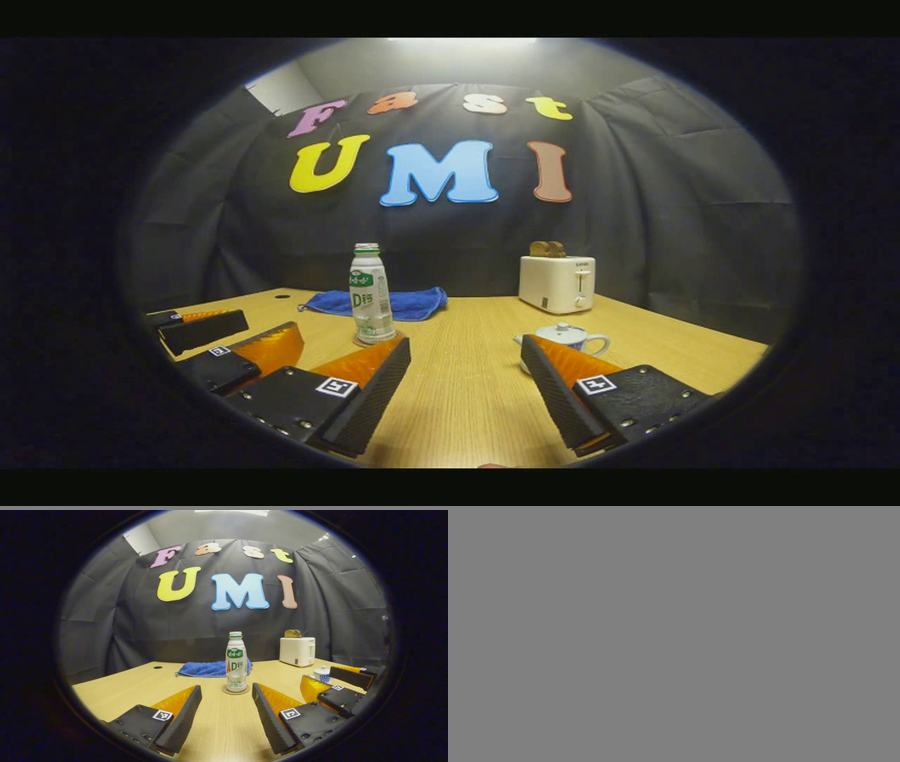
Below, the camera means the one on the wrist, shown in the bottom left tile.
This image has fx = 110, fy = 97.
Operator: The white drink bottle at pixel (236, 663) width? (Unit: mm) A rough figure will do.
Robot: I'd put it at 63 mm.
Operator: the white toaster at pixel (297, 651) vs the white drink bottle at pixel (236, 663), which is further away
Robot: The farther one is the white toaster.
